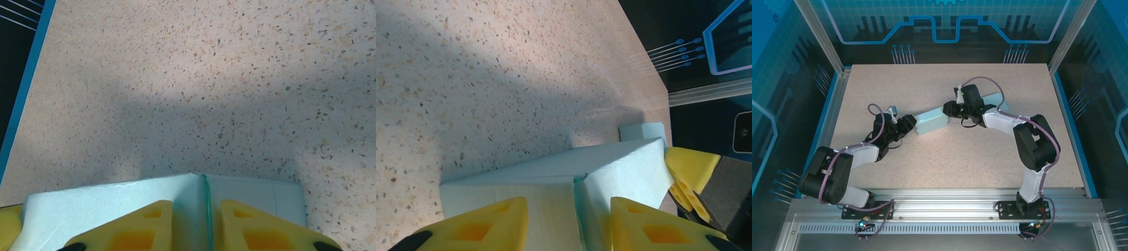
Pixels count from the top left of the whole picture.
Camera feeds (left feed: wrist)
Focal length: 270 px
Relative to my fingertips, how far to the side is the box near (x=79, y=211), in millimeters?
Left 60 mm
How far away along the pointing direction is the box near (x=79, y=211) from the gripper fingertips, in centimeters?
2.9 cm
